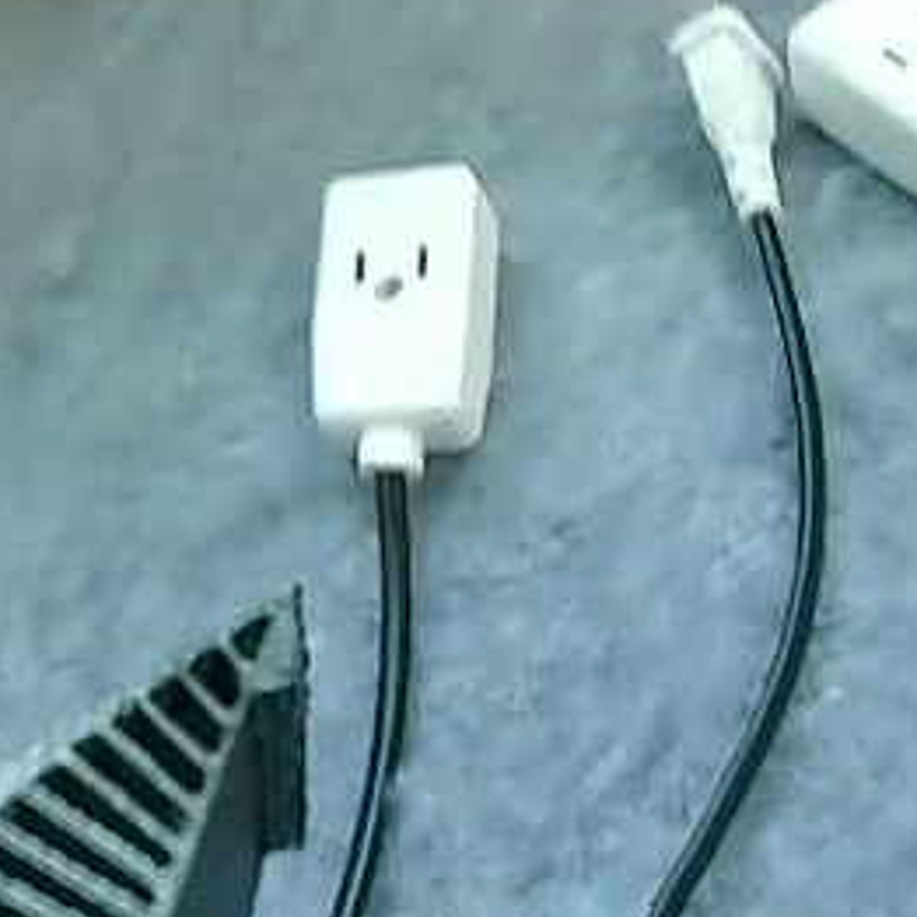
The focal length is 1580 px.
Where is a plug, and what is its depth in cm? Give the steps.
Position in the image: (411, 236)
Endpoints: (312, 315), (494, 323)
Size in pixels = √((494 - 312)² + (323 - 315)²) = 182 px
Physical size ≈ 3.2 cm
Depth = focal length × physical size / size in pixels = 1580 × 3.2 / 182 = 27.8 cm
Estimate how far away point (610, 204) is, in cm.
30.0
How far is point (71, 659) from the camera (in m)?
0.281
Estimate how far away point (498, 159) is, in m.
0.314
